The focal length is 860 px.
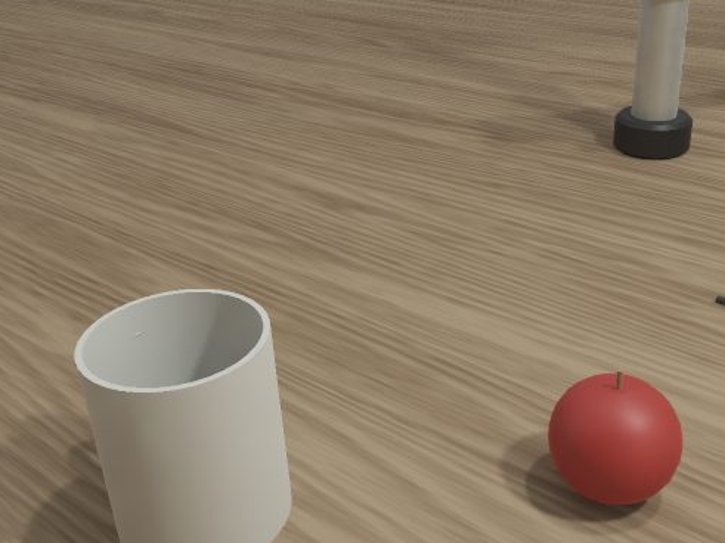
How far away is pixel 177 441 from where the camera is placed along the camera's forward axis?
1.198 feet

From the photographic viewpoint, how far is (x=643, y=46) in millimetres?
786

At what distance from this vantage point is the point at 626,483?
1.284 ft

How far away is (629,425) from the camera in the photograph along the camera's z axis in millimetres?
389

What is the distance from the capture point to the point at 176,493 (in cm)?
37.8

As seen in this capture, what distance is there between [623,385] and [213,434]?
19.1 cm

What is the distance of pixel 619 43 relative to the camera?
3.987 ft

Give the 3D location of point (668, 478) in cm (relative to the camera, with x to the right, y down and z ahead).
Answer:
(14.3, 9.7, 39.9)

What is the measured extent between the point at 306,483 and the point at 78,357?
13.7 cm

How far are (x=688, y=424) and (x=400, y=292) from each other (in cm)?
22.3

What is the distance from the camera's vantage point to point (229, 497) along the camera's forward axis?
0.387 meters

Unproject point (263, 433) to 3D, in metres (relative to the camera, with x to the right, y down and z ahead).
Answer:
(-0.044, 0.072, 0.390)

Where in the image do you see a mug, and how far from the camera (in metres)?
(191, 438), 0.366 metres

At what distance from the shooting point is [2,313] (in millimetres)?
626
